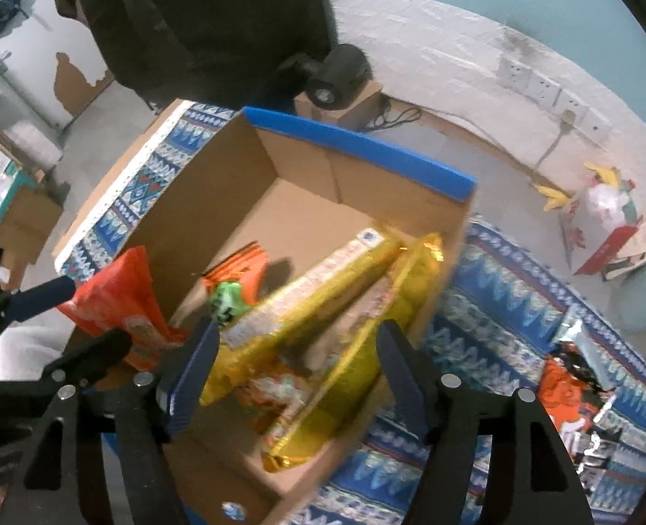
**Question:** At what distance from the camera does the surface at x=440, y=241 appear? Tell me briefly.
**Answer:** Close to 22.6 centimetres.

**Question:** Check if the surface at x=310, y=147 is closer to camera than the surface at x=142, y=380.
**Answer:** no

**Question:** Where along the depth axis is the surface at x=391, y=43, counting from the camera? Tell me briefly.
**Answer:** About 61.3 centimetres from the camera.

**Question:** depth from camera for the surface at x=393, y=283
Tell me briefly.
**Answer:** 20.8 centimetres.

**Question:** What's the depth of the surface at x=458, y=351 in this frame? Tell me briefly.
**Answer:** The camera is 22.5 centimetres from the surface at x=458, y=351.

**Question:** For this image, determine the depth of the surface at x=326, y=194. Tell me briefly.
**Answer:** Looks like 30.0 centimetres.

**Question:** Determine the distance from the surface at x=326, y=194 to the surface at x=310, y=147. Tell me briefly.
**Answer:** I'd say 6.7 centimetres.

